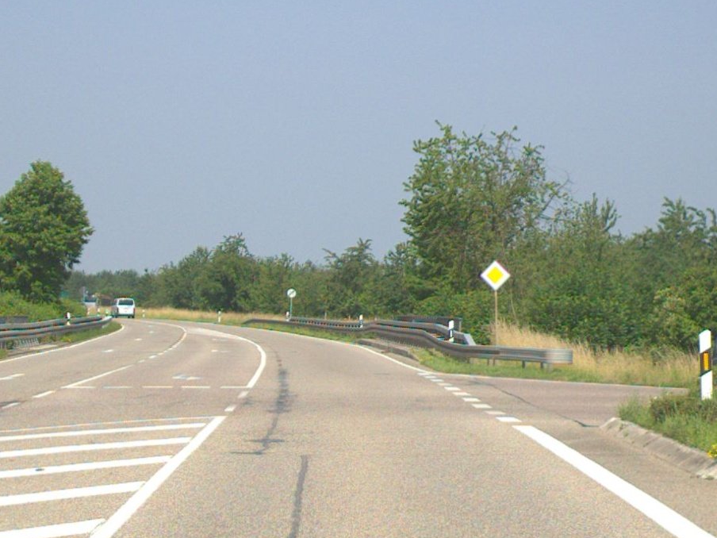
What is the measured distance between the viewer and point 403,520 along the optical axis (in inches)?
775

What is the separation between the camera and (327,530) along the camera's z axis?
18842 mm

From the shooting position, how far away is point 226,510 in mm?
20458

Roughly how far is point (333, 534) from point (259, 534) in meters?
0.51

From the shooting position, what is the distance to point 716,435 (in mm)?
27493

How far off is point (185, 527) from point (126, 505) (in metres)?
1.73

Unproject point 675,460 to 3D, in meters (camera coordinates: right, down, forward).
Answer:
(3.20, 1.93, 27.49)

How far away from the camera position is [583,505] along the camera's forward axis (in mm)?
21215

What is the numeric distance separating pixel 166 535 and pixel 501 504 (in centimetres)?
400

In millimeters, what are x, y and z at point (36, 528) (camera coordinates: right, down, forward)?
(-2220, 1777, 18692)

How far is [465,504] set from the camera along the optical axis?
21.4 m

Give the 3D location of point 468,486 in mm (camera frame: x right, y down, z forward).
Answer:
(958, 1874, 23627)

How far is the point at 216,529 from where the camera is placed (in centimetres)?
1875

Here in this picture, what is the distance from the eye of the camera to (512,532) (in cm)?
1896

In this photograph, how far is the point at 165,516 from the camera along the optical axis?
64.9 ft
